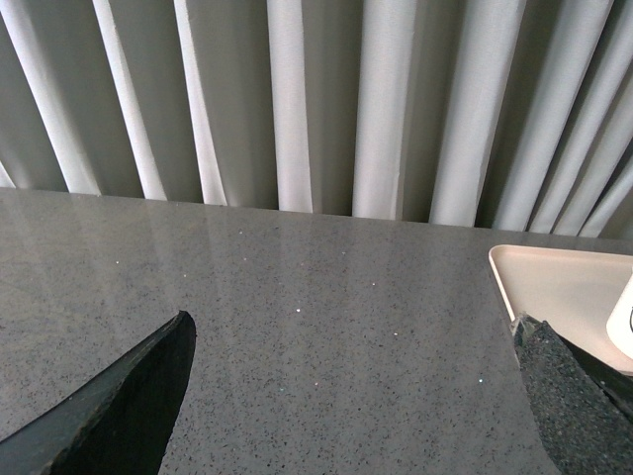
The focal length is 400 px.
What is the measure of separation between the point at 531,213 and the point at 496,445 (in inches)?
16.64

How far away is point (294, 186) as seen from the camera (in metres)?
0.665

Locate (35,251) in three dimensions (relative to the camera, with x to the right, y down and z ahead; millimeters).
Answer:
(-414, 12, 576)

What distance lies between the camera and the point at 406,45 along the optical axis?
0.505m

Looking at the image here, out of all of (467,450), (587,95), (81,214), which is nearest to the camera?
(467,450)

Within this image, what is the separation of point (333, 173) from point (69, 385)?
1.541 ft

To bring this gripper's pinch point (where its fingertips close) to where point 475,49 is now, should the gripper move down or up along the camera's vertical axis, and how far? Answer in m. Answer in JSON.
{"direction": "up", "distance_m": 0.270}

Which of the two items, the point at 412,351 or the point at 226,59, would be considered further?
the point at 226,59

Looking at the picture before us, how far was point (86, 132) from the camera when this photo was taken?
678mm

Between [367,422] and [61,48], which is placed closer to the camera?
[367,422]

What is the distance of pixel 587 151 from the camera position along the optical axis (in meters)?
0.540

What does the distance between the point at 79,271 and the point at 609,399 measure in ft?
1.961

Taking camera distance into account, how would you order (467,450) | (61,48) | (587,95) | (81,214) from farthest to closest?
(81,214), (61,48), (587,95), (467,450)

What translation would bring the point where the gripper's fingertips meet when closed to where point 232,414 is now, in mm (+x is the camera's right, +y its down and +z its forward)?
(-83, 131, 249)

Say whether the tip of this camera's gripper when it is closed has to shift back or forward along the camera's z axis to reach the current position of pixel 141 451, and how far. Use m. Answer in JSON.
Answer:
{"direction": "back", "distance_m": 0.024}

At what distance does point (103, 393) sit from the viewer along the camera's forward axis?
70mm

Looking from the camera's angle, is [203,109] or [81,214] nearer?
[203,109]

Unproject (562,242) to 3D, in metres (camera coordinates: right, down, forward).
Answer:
(0.386, -0.001, 0.613)

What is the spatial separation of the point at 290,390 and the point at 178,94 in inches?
19.53

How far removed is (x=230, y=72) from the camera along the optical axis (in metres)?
0.577

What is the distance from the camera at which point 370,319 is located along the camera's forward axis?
1.504 feet

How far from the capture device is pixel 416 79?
542 millimetres

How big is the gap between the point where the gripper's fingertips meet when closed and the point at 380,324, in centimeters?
36.4

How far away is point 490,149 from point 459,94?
0.092 m

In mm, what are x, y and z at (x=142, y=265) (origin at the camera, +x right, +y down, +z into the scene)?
(-240, 31, 547)

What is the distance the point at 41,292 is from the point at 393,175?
51.6cm

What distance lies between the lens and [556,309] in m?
0.479
